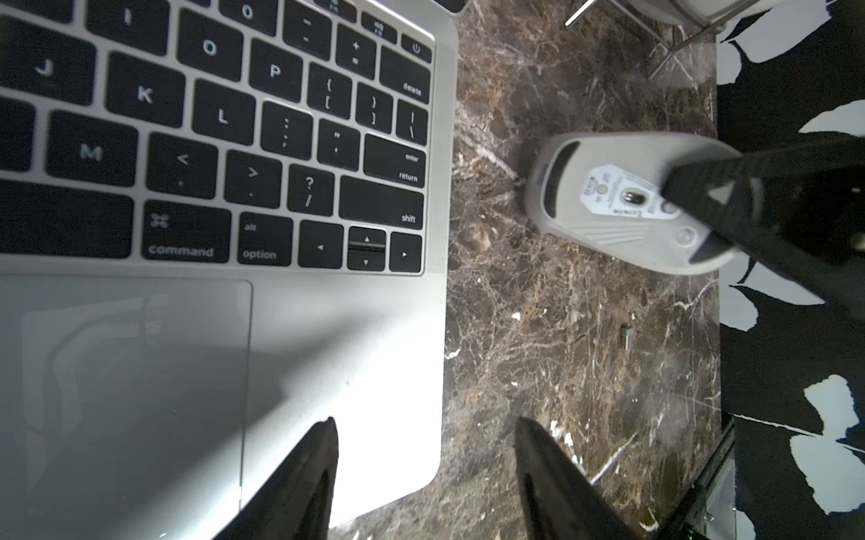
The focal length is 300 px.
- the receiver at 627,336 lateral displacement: right 0.189 meters
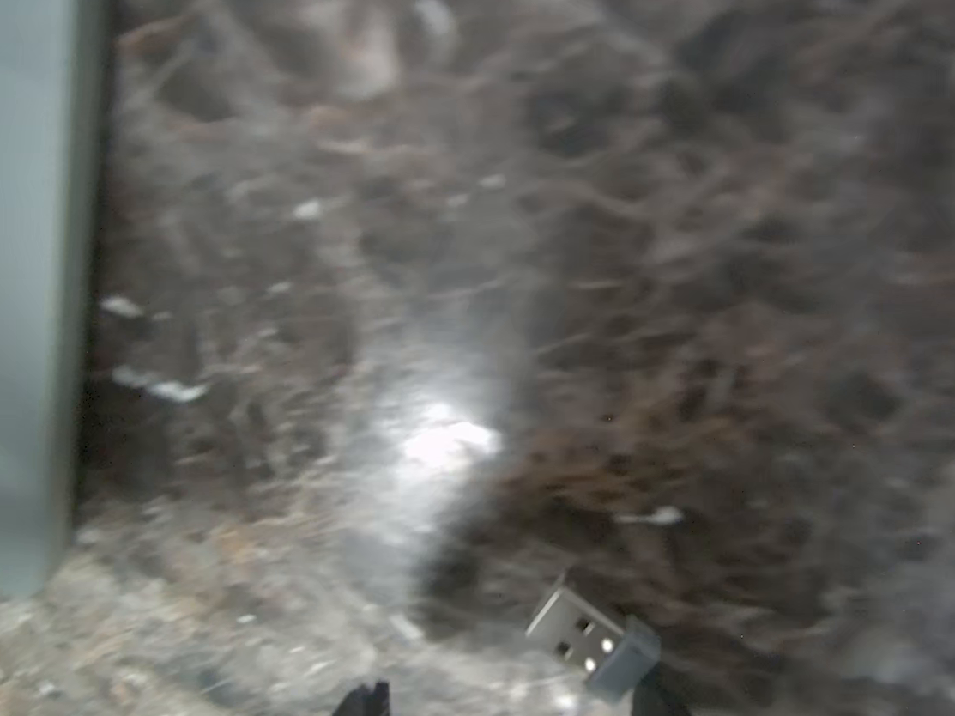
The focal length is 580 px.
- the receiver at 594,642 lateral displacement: right 0.015 meters
